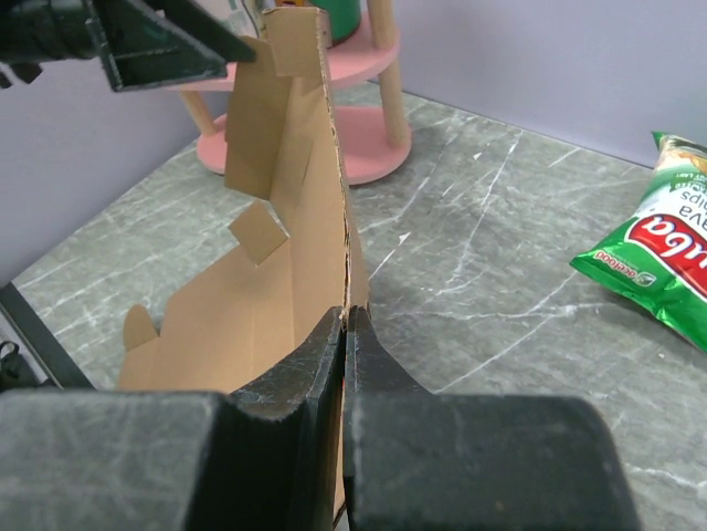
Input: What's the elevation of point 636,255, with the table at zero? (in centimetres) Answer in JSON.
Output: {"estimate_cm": 9.0}
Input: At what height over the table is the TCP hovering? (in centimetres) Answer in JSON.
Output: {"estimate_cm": 35.5}
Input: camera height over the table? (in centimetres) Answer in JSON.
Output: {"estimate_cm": 48.3}
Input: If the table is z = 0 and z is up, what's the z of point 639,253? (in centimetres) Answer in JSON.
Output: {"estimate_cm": 9.2}
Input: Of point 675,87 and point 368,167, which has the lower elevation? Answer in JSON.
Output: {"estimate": "point 368,167"}
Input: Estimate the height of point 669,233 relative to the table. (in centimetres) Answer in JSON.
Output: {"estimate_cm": 10.0}
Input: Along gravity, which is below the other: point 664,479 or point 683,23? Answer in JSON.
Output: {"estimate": "point 664,479"}
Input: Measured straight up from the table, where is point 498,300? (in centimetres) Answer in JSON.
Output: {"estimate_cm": 0.0}
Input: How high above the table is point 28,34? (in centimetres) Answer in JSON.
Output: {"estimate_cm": 36.1}
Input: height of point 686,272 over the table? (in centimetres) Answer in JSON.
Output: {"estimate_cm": 8.4}
